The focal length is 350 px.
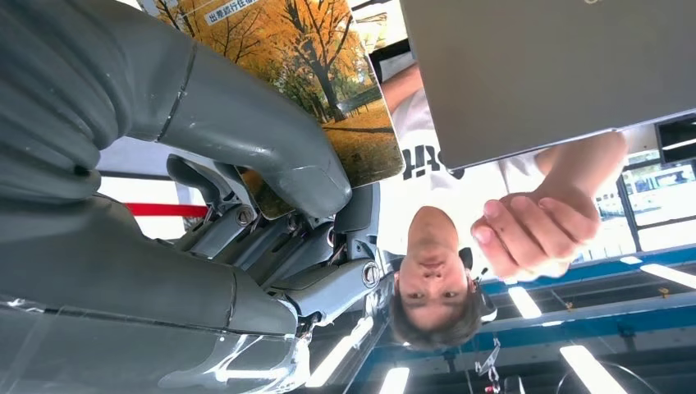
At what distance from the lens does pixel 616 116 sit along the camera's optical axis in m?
0.275

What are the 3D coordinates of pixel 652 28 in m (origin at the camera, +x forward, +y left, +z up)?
(0.286, -0.249, 0.141)

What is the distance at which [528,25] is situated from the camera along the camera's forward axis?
319 mm

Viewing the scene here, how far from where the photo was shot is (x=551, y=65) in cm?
30.3

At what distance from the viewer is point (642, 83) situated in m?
0.276

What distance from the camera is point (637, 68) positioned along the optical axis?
0.921ft

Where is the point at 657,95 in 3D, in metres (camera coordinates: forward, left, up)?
(0.270, -0.240, 0.082)

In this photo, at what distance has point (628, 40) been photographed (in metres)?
0.289

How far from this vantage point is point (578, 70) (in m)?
0.295

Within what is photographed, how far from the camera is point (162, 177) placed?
2.093 m
